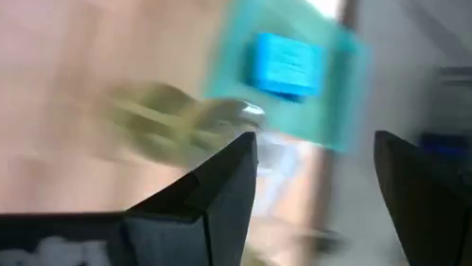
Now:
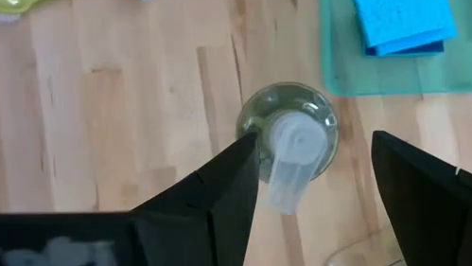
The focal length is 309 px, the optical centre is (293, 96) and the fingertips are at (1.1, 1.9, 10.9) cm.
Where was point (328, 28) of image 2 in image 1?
[234, 50]
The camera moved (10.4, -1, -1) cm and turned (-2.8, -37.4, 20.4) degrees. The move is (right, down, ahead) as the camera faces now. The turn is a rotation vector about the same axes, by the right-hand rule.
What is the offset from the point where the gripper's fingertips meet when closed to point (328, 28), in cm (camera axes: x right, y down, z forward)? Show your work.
Match in image 1: (234, 50)
Lens distortion: small
Corrected for the turn = (234, 50) rotated by (2.8, 37.4, -20.4) degrees = (425, 17)
Parallax in x = 425 - 328 = 97 px
Pixels from centre = 425 - 293 = 132 px
Depth = (focal length × move right - pixels from centre × move ahead) / parallax = (309 × 10.4 - 132 × (-1)) / 97 = (3213.6 - (-132)) / 97 = 3345.6 / 97 = 34.5 cm
Right of the camera = (x - centre x) × depth / focal length = (328 - 293) × 34.5 / 309 = 3.9 cm
Down from the camera = (y - centre y) × depth / focal length = (28 - 96) × 34.5 / 309 = -7.6 cm
Offset = (right, down, depth) - fingertips = (3.9, -7.6, 34.5) - (1.1, 1.9, 10.9) = (2.8, -9.5, 23.6) cm
Would closing now pinch that exact spot? no
